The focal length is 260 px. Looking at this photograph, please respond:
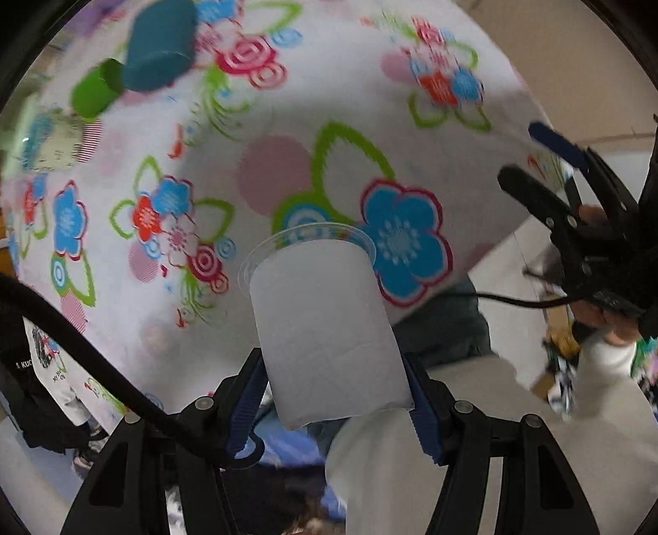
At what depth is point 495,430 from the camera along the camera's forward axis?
2.35 inches

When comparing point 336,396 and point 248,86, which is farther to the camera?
point 248,86

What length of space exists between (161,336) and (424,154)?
27.1cm

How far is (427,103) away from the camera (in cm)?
16.6

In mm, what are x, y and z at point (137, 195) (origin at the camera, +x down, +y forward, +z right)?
(-67, 172, -166)

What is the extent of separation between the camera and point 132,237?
178mm

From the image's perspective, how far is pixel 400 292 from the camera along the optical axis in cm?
19.1

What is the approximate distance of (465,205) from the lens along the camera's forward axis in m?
0.181

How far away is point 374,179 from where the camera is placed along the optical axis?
17.7 centimetres

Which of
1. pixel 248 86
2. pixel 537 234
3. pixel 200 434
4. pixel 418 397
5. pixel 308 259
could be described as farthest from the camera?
pixel 537 234

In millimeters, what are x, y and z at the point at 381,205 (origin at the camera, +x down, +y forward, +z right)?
(-45, 180, 38)

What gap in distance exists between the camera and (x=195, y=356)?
19.8 cm

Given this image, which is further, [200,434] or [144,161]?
[144,161]

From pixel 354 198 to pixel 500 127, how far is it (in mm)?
157

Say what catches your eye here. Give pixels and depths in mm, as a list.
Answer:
- white cup [325, 330]: 98 mm

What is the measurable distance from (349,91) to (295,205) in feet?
0.331

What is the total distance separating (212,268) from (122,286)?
10.7 centimetres

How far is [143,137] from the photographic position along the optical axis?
0.534 ft
